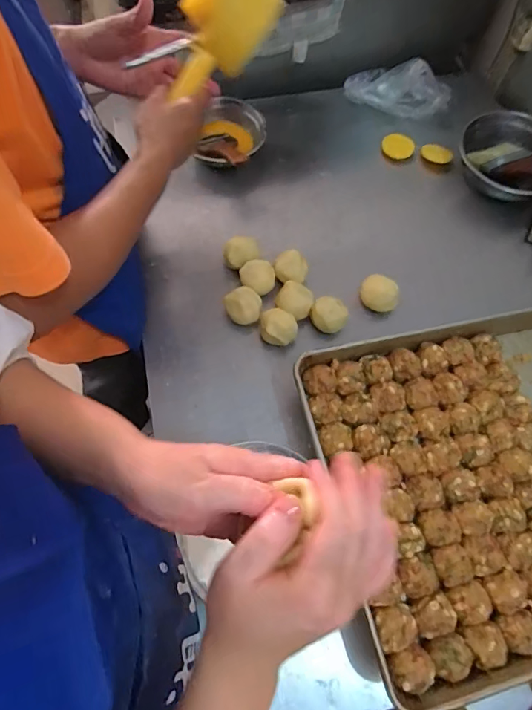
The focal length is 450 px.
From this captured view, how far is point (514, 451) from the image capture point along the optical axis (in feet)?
1.937

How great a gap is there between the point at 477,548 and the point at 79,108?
2.184ft

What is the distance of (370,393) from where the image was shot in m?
0.601

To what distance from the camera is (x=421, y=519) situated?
546 mm

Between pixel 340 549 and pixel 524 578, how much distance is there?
1.292ft

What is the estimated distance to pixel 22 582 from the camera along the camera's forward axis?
0.196 meters

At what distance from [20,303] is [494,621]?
58.5 centimetres

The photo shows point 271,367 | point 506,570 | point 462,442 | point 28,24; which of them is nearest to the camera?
point 28,24

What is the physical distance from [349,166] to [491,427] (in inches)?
20.88

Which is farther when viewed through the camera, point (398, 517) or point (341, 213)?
point (341, 213)

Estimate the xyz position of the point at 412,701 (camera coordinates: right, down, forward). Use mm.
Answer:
(147, 346, 463)

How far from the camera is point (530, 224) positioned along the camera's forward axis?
805 millimetres

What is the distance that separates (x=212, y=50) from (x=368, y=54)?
1.887ft

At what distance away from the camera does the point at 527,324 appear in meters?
0.697

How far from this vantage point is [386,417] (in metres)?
0.596

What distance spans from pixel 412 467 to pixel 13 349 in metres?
0.458

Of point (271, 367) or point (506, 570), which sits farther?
point (271, 367)

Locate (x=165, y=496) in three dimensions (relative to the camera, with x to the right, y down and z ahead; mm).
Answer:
(-62, 86, 277)

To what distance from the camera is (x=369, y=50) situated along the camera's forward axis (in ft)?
3.104

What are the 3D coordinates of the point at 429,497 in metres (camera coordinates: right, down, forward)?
(0.197, 0.171, 0.548)

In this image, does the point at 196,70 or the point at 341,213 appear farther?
the point at 341,213

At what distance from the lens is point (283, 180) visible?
2.701 feet

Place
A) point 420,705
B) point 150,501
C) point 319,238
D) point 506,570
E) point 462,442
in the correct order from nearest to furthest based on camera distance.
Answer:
point 150,501
point 420,705
point 506,570
point 462,442
point 319,238
